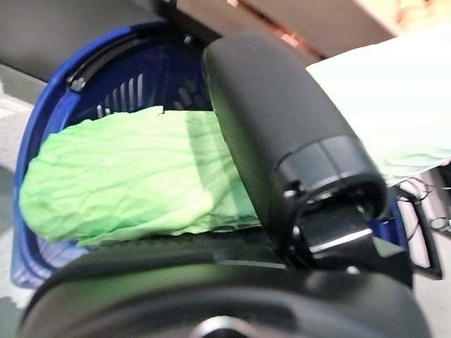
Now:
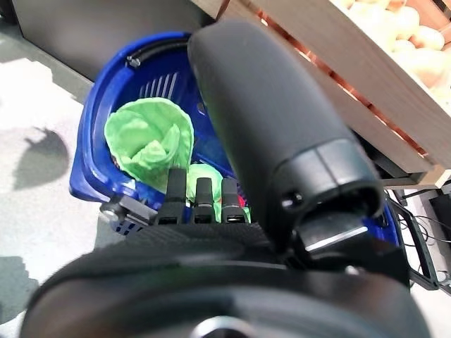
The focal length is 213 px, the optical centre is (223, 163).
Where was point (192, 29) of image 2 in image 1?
[147, 16]
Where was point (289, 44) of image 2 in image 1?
[268, 24]
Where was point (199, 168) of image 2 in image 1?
[187, 171]
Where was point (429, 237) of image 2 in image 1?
[427, 185]
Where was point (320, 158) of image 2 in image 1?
moved
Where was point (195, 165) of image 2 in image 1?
[182, 168]
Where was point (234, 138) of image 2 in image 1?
on the gripper
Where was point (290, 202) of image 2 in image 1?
on the gripper
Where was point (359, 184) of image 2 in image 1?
on the gripper
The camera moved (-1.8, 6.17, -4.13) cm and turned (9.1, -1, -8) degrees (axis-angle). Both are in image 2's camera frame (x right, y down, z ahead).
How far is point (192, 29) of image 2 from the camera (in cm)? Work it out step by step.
Same point in image 1: (147, 16)
Lens distortion: small
Without the rotation = (147, 16) rotated by (-9.1, 1, 8) degrees = (175, 54)
Parallax in y = 54 - 29 = 25 px
Pixels from centre = 54 - 163 = -109 px
Depth = (focal length * move down - pixels from centre * move ahead) / parallax = (213 * 6.17 - (-109) * (-4.13)) / 25 = (1314.21 - 450.17) / 25 = 864.04 / 25 = 34.6 cm
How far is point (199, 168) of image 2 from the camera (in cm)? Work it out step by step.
Same point in image 1: (187, 171)
Lens distortion: small
Without the rotation = (187, 171) rotated by (-9.1, 1, 8) degrees = (187, 200)
Parallax in y = 200 - 168 = 32 px
Pixels from centre = 200 - 163 = 37 px
Depth = (focal length * move down - pixels from centre * move ahead) / parallax = (213 * 6.17 - 37 * (-4.13)) / 32 = (1314.21 - (-152.81)) / 32 = 1467.02 / 32 = 45.8 cm
